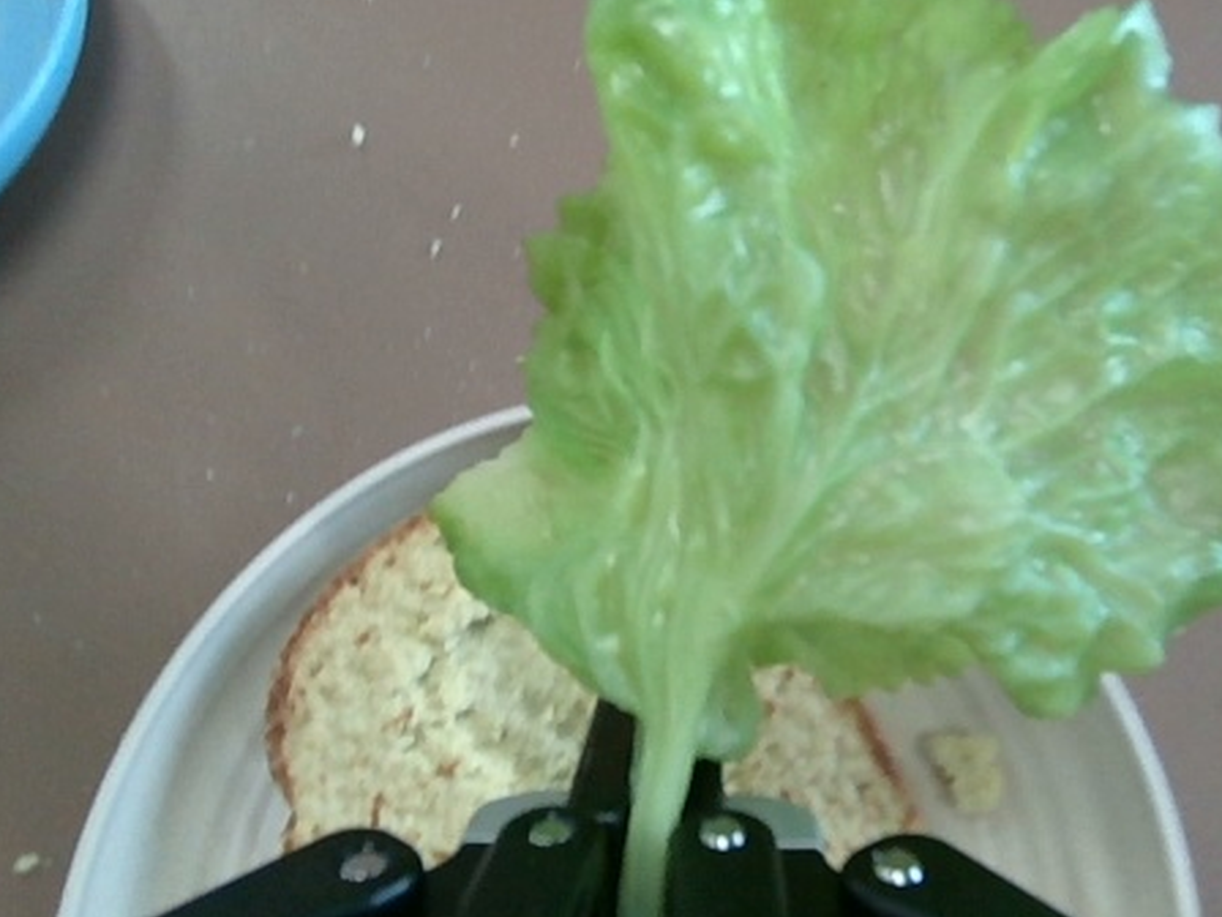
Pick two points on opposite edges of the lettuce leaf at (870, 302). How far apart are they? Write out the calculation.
Real span ~ 10.6 cm
Edges: (464, 578), (1171, 99)
Apparent span = sqrt((1171 - 464)**2 + (578 - 99)**2) = 854 px
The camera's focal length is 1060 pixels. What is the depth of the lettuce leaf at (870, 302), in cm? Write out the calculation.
Depth = focal length * real span / apparent span = 1060 * 10.6 / 854 = 13.2 cm
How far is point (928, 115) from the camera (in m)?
0.12
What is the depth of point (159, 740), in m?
0.20
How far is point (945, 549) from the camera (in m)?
0.12
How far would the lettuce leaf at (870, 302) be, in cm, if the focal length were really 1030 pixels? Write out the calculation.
Depth = focal length * real span / apparent span = 1030 * 10.6 / 854 = 12.8 cm
